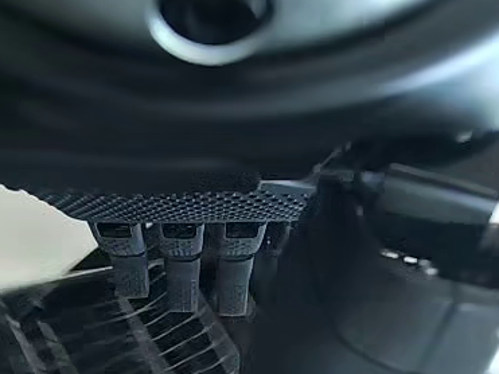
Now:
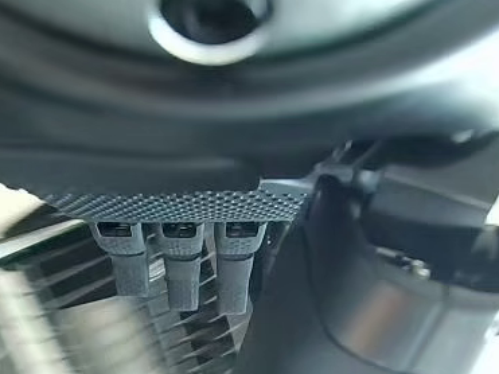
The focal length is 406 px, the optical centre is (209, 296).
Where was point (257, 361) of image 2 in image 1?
on the gripper
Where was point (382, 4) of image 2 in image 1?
on the gripper
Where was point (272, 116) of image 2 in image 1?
on the gripper
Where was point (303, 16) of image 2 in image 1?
on the gripper
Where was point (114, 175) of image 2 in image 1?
on the gripper
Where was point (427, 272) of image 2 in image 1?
on the gripper
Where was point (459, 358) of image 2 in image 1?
on the gripper
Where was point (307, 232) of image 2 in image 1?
on the gripper
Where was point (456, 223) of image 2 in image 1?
on the gripper
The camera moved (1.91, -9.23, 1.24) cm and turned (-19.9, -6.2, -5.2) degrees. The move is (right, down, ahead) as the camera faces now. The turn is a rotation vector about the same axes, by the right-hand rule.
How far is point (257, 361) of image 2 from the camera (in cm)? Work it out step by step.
Same point in image 1: it moves with the camera, so can't triangulate
Depth ≈ 6.6 cm
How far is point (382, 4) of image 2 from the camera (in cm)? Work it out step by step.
Same point in image 1: it moves with the camera, so can't triangulate
Depth ≈ 4.2 cm
